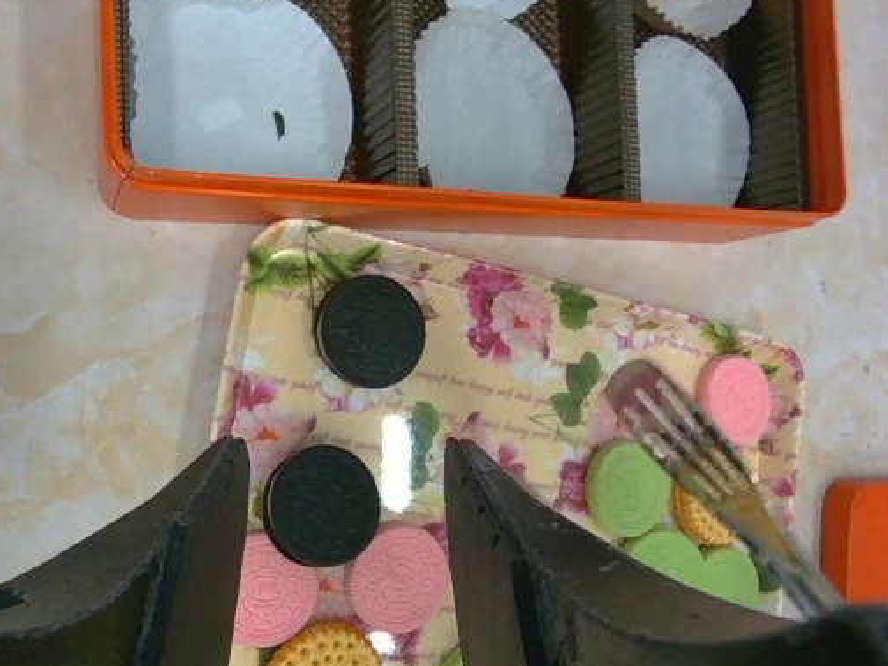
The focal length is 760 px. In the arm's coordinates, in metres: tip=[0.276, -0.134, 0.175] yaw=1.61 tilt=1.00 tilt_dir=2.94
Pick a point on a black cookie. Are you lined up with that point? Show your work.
Black cookie: at (323, 506)
Spot straight below the gripper: (200, 434)
Gap right in the picture ≈ 0.045 m
Gap up in the picture ≈ -0.028 m
Picture right, in the arm's axes = (cos(yaw), sin(yaw)) = (cos(1.61), sin(1.61)) = (-0.039, 0.999)
Picture up, in the arm's axes = (-sin(yaw), cos(yaw)) = (-0.999, -0.039)
Move = gap right * picture right + gap up * picture up = 0.045 * (-0.039, 0.999) + (-0.028) * (-0.999, -0.039) = (0.026, 0.046) m
New position = tip + move = (0.276, -0.134) + (0.026, 0.046) = (0.302, -0.088) m
Length of the move = sqrt(0.026^2 + 0.046^2) = 0.053 m
Lined up (within 0.02 m)? 0.053 >= 0.02, so no
